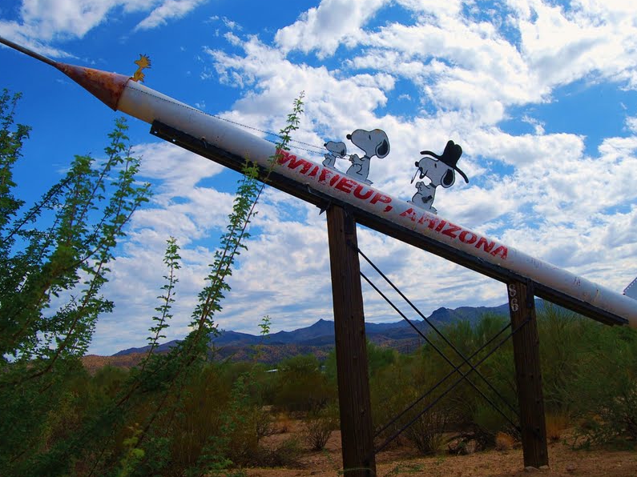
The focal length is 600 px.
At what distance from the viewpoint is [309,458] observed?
35.8 ft

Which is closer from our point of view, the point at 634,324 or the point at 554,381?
the point at 634,324

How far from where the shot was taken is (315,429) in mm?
11993

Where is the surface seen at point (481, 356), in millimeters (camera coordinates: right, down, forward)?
(3700, 2683, 13428)

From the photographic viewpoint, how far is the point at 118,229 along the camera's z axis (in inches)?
110

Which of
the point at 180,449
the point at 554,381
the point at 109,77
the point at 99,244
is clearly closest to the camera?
the point at 99,244

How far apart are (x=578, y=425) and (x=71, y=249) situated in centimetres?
1113

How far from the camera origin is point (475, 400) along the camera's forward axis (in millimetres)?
12167

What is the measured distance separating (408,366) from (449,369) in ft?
12.8

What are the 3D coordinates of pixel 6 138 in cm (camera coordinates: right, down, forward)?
(-162, -52, 318)

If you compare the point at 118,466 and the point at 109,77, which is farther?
the point at 109,77

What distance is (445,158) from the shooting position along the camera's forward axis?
26.3 ft

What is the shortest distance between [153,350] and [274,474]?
22.4 ft

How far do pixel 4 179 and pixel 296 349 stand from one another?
151ft

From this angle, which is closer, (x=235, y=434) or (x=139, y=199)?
(x=139, y=199)

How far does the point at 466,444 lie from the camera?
11660 millimetres

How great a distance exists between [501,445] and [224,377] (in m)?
5.33

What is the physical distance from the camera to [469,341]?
557 inches

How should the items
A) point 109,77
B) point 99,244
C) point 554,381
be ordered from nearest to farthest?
point 99,244, point 109,77, point 554,381

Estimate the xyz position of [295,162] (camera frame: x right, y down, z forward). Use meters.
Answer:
(-0.27, -0.90, 7.03)

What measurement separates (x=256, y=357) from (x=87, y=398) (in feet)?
21.6

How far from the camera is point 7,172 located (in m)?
2.90

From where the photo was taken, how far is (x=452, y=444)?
11.6 metres
